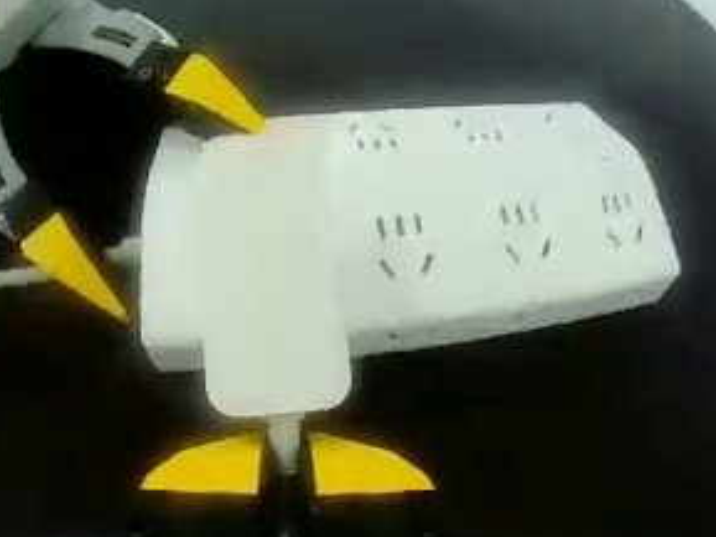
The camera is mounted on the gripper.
Operator: After rotating the picture half a turn, is the power strip at (496, 248) on the right or left of the plug block at (266, 280)?
[1] left
[2] right
Robot: 1
Operator: A person stands across from the camera looking straight at it. To that person, is the power strip at (496, 248) on the right or left side of the plug block at (266, 280)?
[1] left
[2] right
Robot: 1
